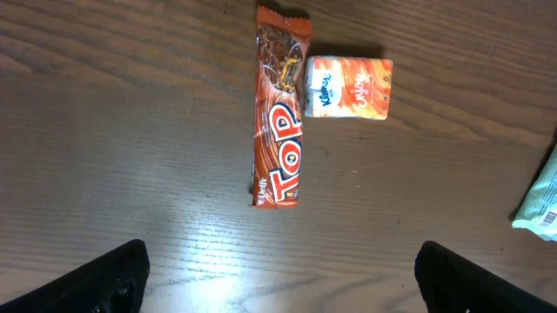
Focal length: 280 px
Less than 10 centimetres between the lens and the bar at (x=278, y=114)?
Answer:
No
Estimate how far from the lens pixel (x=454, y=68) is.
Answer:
29 centimetres
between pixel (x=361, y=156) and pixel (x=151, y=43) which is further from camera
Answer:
Pixel (x=361, y=156)
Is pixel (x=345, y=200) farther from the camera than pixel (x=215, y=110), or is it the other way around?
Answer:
Pixel (x=345, y=200)
